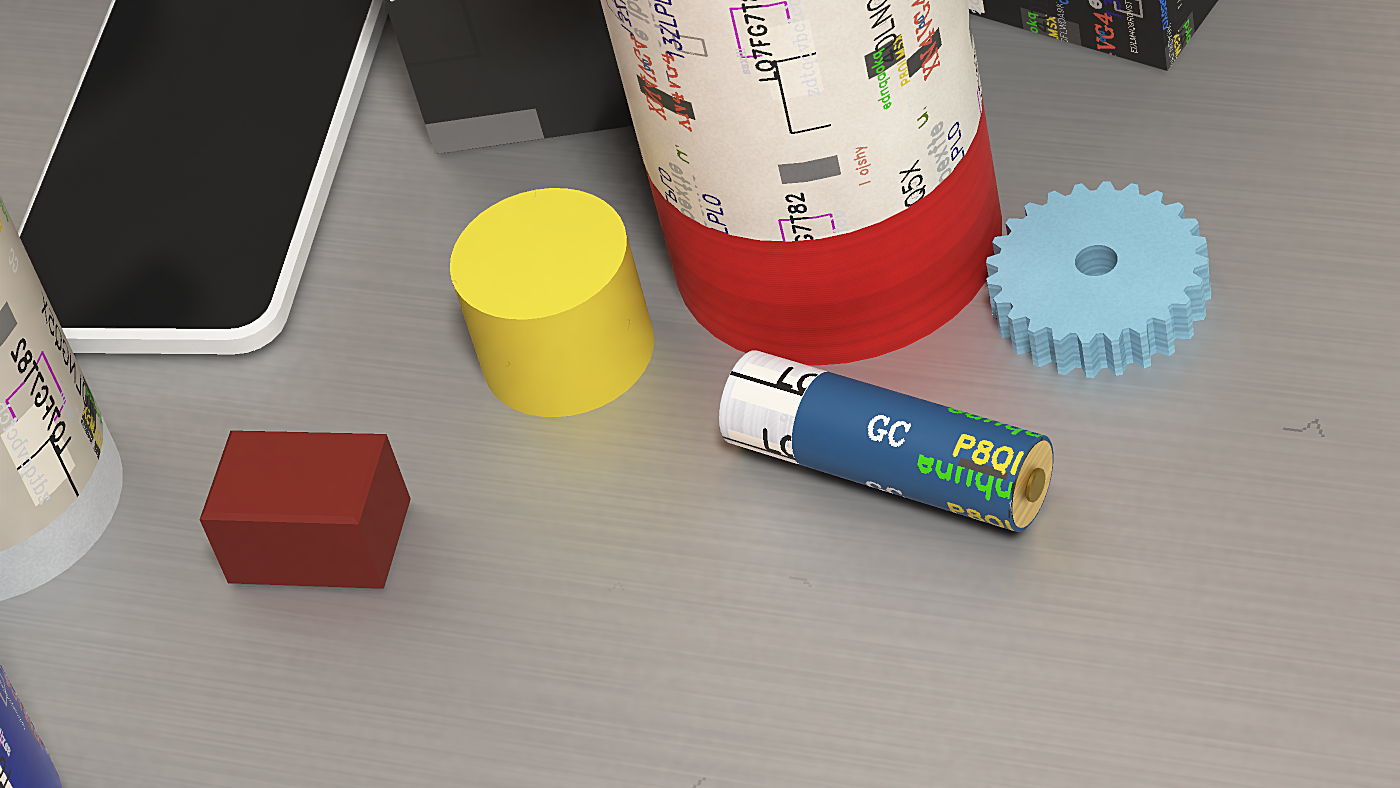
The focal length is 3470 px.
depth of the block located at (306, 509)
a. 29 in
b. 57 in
a
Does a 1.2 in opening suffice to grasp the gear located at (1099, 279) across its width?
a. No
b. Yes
a
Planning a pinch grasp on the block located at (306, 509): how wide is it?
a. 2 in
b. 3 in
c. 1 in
a
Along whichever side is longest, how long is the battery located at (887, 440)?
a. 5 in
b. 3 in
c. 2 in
b
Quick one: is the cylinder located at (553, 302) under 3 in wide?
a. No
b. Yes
b
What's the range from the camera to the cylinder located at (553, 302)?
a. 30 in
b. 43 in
a
